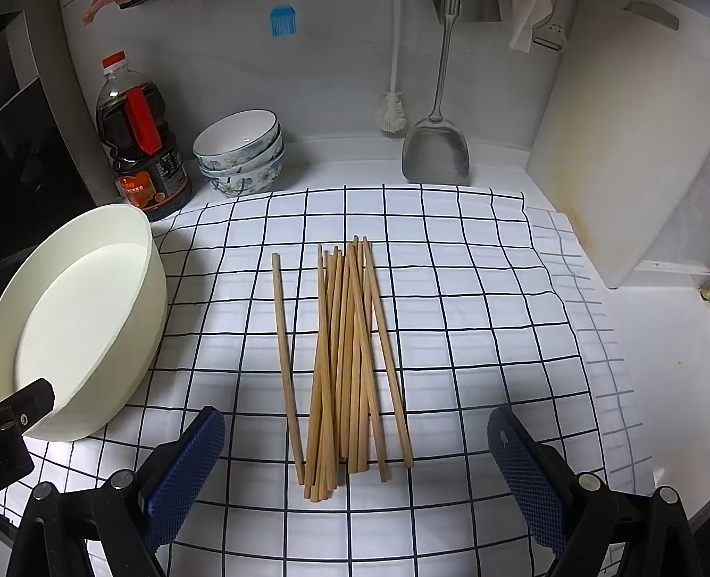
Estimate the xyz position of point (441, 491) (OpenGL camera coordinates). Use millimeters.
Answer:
(66, -152, -208)

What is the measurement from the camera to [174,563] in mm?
157

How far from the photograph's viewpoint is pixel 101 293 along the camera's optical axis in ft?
0.996

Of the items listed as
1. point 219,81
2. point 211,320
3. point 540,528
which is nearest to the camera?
point 540,528

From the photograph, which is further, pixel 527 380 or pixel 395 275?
pixel 395 275

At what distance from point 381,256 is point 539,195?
1.023 ft

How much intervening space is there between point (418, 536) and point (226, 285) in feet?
0.988

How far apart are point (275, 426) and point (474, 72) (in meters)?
0.518

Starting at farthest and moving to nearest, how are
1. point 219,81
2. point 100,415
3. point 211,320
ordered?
point 219,81 → point 211,320 → point 100,415

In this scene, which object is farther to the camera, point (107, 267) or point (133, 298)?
point (107, 267)

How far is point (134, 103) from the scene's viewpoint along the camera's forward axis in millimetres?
288

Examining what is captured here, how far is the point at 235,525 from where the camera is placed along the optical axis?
188 millimetres

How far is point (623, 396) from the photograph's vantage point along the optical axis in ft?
0.806

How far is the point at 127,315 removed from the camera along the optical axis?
213 millimetres

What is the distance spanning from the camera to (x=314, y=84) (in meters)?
0.401

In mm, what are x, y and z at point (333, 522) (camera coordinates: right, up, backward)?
(-16, -169, -195)

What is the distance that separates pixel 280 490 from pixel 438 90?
1.537ft

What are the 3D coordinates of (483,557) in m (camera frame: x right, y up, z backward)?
(0.098, -0.196, -0.169)

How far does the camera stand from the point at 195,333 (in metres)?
0.297

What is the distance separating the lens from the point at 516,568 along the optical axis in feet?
0.518

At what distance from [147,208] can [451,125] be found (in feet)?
1.447

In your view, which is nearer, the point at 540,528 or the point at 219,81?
the point at 540,528

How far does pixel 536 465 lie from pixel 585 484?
16mm
